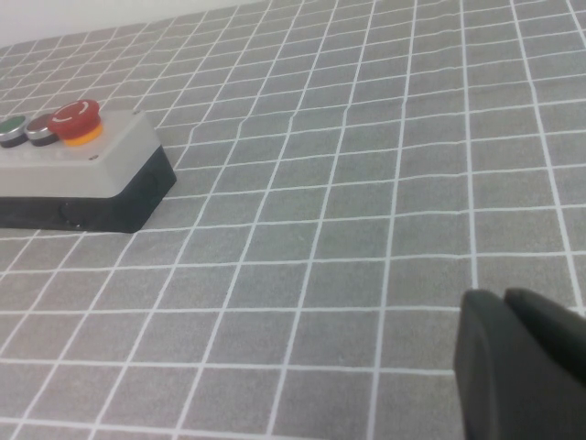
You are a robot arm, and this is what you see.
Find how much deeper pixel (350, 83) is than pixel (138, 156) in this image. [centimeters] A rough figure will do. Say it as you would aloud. nine centimetres
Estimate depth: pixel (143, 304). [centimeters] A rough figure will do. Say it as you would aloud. thirty-four centimetres
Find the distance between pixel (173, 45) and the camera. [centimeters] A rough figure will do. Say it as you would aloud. sixty-eight centimetres
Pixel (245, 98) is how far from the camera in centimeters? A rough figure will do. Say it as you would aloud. fifty-three centimetres
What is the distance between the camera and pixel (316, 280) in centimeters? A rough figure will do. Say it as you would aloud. thirty-two centimetres
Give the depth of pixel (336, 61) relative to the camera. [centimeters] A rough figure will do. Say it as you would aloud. fifty-three centimetres
